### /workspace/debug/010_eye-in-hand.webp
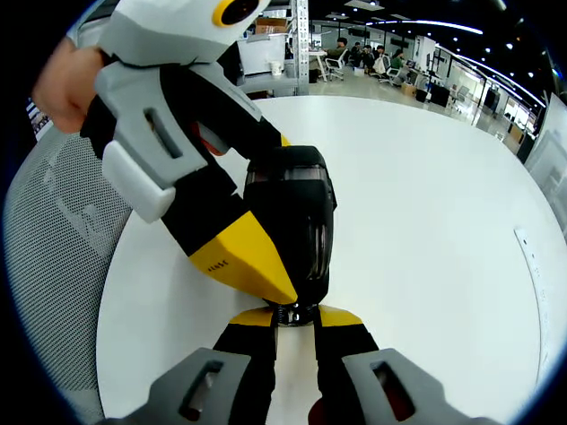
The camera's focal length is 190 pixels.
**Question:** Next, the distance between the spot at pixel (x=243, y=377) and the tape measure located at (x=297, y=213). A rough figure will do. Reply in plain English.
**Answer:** The distance separating the spot at pixel (x=243, y=377) and the tape measure located at (x=297, y=213) is roughly 3 inches.

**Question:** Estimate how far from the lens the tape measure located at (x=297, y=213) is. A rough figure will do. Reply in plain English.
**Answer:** The distance from the camera to the tape measure located at (x=297, y=213) is 3 inches.

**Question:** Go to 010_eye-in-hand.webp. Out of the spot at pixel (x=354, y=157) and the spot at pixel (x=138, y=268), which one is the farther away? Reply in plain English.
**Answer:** Between the spot at pixel (x=354, y=157) and the spot at pixel (x=138, y=268), the more distant from the lens is the spot at pixel (x=354, y=157).

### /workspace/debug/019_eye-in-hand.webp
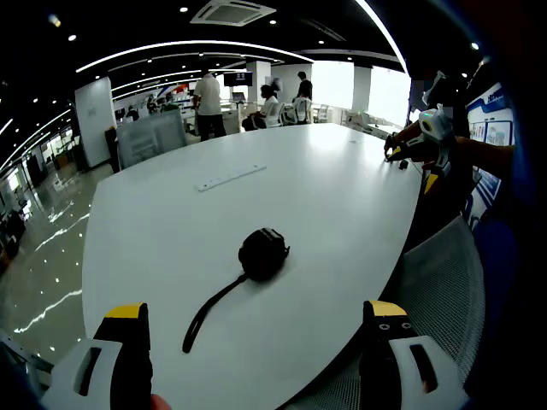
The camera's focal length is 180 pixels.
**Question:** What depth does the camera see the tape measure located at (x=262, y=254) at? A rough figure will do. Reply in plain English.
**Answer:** From the look of it, the tape measure located at (x=262, y=254) is 12 inches from the camera.

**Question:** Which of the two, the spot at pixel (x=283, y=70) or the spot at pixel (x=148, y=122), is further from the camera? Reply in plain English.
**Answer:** Comparing how far the spot at pixel (x=283, y=70) and the spot at pixel (x=148, y=122) are from the camera, the farther is the spot at pixel (x=283, y=70).

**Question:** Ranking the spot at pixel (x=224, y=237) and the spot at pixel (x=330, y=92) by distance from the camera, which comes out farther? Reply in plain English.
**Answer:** Of the spot at pixel (x=224, y=237) and the spot at pixel (x=330, y=92), the more remote from the camera is the spot at pixel (x=330, y=92).

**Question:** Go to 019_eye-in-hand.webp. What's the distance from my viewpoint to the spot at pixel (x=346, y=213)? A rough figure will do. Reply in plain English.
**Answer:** Looking through the camera, the spot at pixel (x=346, y=213) is about 19 inches away.

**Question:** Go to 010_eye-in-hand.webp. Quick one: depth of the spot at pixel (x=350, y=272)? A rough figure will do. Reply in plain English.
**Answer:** The depth at the spot at pixel (x=350, y=272) is 5 inches.

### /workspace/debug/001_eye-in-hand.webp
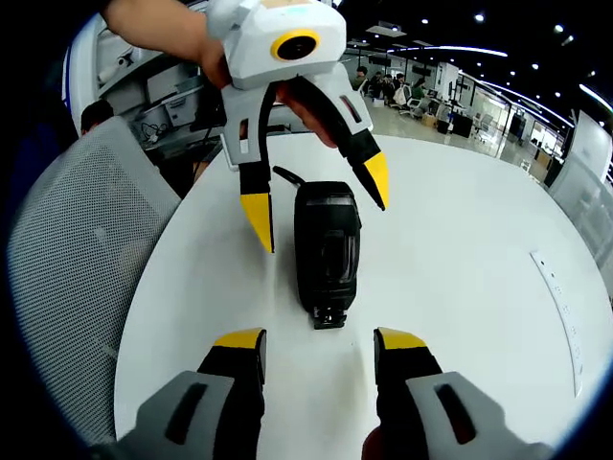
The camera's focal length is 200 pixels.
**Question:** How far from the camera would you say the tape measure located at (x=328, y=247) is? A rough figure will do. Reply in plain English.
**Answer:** Looking through the camera, the tape measure located at (x=328, y=247) is about 5 inches away.

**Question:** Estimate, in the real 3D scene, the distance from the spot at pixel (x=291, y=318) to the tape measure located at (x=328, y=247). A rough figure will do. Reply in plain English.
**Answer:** Going straight from the spot at pixel (x=291, y=318) to the tape measure located at (x=328, y=247) covers 3 inches.

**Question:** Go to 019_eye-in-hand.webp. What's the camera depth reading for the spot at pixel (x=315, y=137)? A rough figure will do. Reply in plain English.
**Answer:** The depth of the spot at pixel (x=315, y=137) is 44 inches.

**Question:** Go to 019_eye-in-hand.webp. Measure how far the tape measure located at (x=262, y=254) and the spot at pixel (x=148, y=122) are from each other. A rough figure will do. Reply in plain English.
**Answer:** distance from the tape measure located at (x=262, y=254) to the spot at pixel (x=148, y=122) is roughly 44 inches

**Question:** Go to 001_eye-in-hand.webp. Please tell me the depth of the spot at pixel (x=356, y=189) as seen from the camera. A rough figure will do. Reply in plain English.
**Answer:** Relative to the camera, the spot at pixel (x=356, y=189) sits at a depth of 11 inches.

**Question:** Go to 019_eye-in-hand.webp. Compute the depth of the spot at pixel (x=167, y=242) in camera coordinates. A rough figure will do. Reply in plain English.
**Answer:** The z-distance from the camera to the spot at pixel (x=167, y=242) is 15 inches.

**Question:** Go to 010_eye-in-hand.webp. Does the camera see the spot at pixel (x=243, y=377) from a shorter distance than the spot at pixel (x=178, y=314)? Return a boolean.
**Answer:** True

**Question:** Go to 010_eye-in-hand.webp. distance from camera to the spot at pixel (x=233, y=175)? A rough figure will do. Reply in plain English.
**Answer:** From the look of it, the spot at pixel (x=233, y=175) is 9 inches from the camera.

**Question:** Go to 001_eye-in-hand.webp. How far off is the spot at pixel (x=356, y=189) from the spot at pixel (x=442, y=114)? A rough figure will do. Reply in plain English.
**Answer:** The distance separating the spot at pixel (x=442, y=114) and the spot at pixel (x=356, y=189) is roughly 193 inches.

